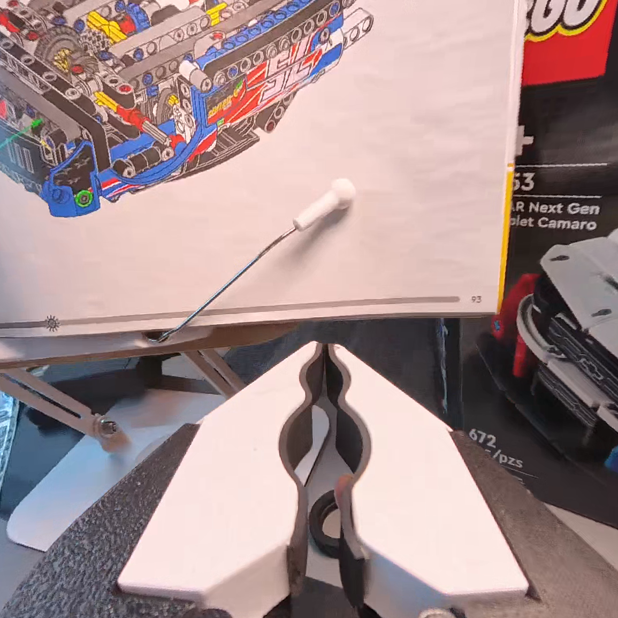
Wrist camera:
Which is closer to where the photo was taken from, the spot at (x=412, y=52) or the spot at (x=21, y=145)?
the spot at (x=412, y=52)
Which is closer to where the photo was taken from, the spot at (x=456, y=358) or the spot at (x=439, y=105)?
the spot at (x=439, y=105)
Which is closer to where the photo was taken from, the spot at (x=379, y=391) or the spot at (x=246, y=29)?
the spot at (x=379, y=391)
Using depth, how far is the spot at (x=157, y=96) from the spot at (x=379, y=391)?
13.4 centimeters
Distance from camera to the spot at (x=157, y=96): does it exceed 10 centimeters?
yes
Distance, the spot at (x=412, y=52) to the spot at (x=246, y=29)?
5.6 centimeters
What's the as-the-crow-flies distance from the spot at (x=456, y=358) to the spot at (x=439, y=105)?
12.9 centimeters
